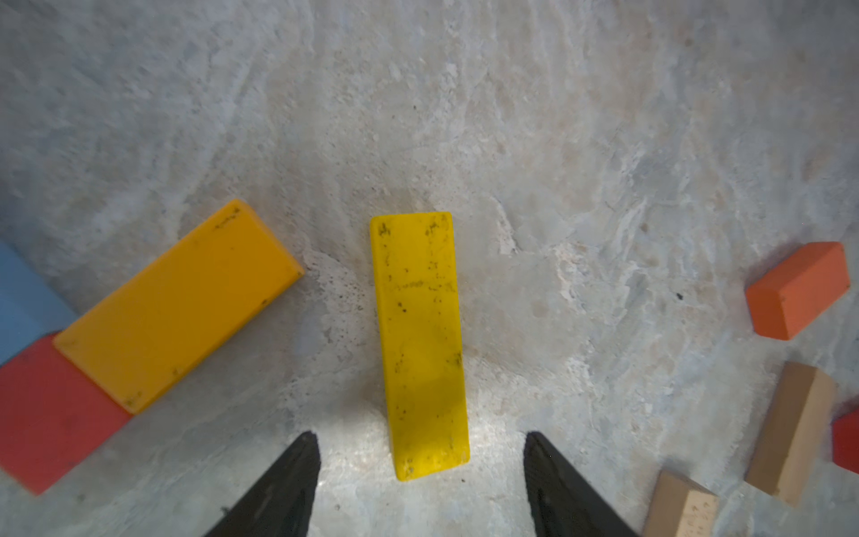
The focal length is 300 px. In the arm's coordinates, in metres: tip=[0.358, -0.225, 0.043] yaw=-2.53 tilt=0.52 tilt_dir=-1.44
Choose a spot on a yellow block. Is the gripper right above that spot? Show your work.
Yellow block: pixel (168, 317)
Spot straight below the gripper: (413, 420)
Offset right in the image ≈ -0.075 m
Offset up in the image ≈ 0.038 m
Image right, in the arm's axes = (cos(yaw), sin(yaw)) = (cos(-2.53), sin(-2.53)) = (-0.819, -0.574)
Image up, in the arm's axes = (-sin(yaw), cos(yaw)) = (0.574, -0.819)
Move = offset right × image right + offset up × image up = -0.075 × (-0.819, -0.574) + 0.038 × (0.574, -0.819) = (0.083, 0.012) m
Goal = tip + move = (0.358, -0.225) + (0.083, 0.012) = (0.441, -0.213) m
Distance to move = √(0.083² + 0.012²) = 0.084 m
Lined up (within 0.02 m)? 0.084 ≥ 0.02, so no
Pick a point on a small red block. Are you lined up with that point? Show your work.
Small red block: pixel (78, 412)
Spot straight below the gripper: (413, 420)
Offset right in the image ≈ -0.098 m
Offset up in the image ≈ 0.014 m
Image right, in the arm's axes = (cos(yaw), sin(yaw)) = (cos(-2.53), sin(-2.53)) = (-0.819, -0.574)
Image up, in the arm's axes = (-sin(yaw), cos(yaw)) = (0.574, -0.819)
Move = offset right × image right + offset up × image up = -0.098 × (-0.819, -0.574) + 0.014 × (0.574, -0.819) = (0.088, 0.045) m
Goal = tip + move = (0.358, -0.225) + (0.088, 0.045) = (0.446, -0.180) m
Distance to move = √(0.088² + 0.045²) = 0.099 m
Lined up (within 0.02 m)? 0.099 ≥ 0.02, so no
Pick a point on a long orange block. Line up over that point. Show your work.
Long orange block: pixel (780, 289)
Spot straight below the gripper: (413, 420)
Offset right in the image ≈ 0.204 m
Offset up in the image ≈ 0.042 m
Image right, in the arm's axes = (cos(yaw), sin(yaw)) = (cos(-2.53), sin(-2.53)) = (-0.819, -0.574)
Image up, in the arm's axes = (-sin(yaw), cos(yaw)) = (0.574, -0.819)
Move = offset right × image right + offset up × image up = 0.204 × (-0.819, -0.574) + 0.042 × (0.574, -0.819) = (-0.143, -0.151) m
Goal = tip + move = (0.358, -0.225) + (-0.143, -0.151) = (0.215, -0.376) m
Distance to move = √((-0.143)² + (-0.151)²) = 0.208 m
Already lined up (within 0.02 m)? 0.208 ≥ 0.02, so no
